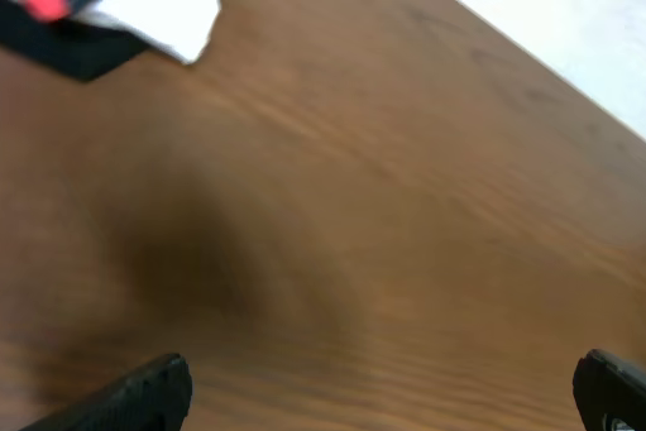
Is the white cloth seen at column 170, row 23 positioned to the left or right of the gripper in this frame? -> left
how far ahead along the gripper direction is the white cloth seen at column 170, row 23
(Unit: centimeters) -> roughly 18.2 cm
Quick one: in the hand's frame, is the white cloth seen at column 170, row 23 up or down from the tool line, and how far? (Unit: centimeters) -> 7.5 cm up
